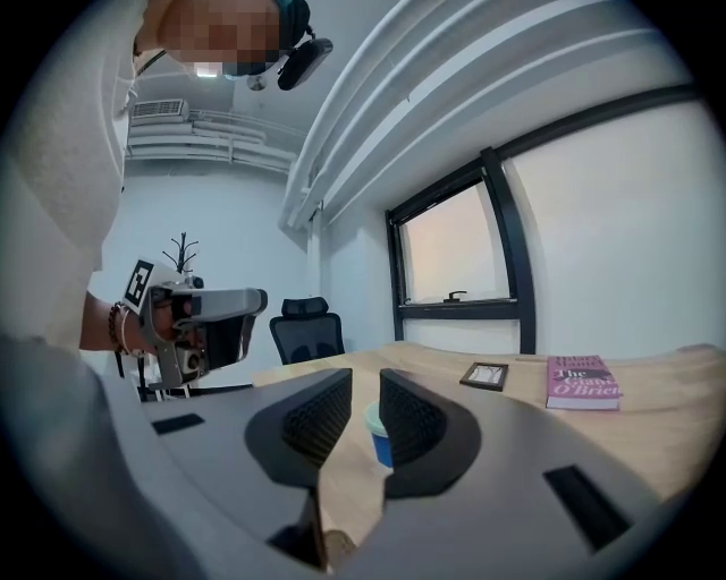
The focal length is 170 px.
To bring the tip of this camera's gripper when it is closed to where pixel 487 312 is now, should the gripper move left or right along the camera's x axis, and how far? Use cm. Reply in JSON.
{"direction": "right", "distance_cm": 70.5}

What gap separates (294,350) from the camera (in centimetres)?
102.6

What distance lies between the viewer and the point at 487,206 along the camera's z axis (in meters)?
0.83

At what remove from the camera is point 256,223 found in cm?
187.7

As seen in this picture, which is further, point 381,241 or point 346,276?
point 346,276

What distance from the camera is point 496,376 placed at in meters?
0.36

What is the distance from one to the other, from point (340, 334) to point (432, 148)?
4.519 ft

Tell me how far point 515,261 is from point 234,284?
7.886 feet

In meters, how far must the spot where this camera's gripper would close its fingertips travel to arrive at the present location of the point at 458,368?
0.56

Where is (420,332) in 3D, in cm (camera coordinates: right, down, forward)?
(45.3, 38.8, 123.7)

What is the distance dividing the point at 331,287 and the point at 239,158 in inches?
76.83

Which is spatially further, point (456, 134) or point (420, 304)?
point (420, 304)

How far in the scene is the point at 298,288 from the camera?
2.08 m

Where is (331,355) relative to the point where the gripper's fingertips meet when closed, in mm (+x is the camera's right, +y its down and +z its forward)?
(-197, 456, 1013)

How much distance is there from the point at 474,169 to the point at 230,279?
7.908 ft

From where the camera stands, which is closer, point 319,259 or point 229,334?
point 229,334

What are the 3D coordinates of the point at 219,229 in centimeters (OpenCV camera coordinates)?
(-166.4, -62.0, 161.5)

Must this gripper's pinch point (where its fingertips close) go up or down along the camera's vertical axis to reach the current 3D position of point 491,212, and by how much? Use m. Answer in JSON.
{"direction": "up", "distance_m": 0.460}

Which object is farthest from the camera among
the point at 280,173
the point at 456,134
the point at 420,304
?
the point at 280,173

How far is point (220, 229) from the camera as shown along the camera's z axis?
162.3cm

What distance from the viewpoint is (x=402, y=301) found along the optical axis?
53.74 inches

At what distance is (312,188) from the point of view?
1386mm

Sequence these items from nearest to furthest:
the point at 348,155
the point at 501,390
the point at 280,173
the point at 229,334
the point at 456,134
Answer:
1. the point at 229,334
2. the point at 501,390
3. the point at 456,134
4. the point at 348,155
5. the point at 280,173

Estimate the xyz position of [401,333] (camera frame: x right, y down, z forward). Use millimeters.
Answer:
(331, 430, 1362)

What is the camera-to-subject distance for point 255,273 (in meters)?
1.81

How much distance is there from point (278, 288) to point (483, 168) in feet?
7.26

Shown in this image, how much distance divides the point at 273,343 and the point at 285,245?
123.0cm
